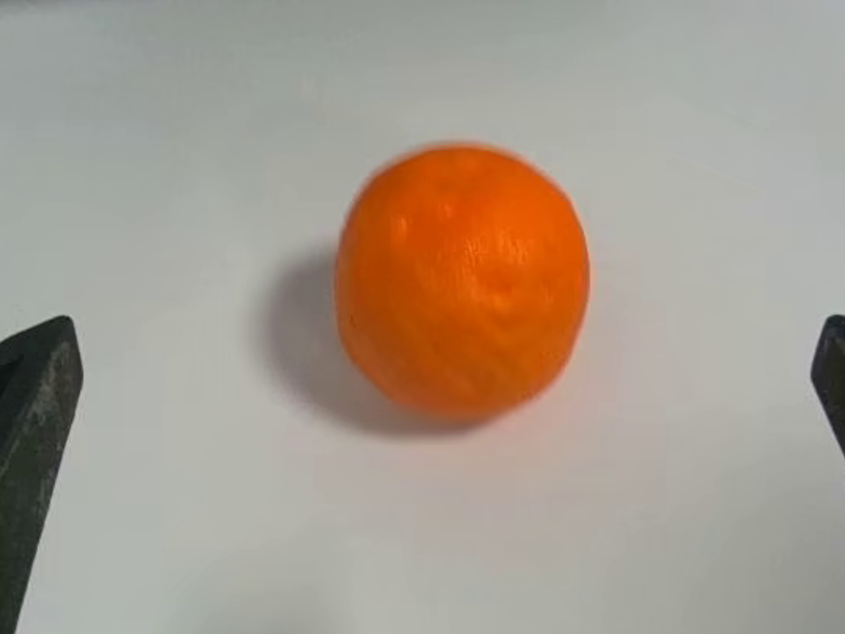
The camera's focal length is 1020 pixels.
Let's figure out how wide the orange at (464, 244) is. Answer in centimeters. 6.8 centimeters.
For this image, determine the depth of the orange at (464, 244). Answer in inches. 10.3 inches.
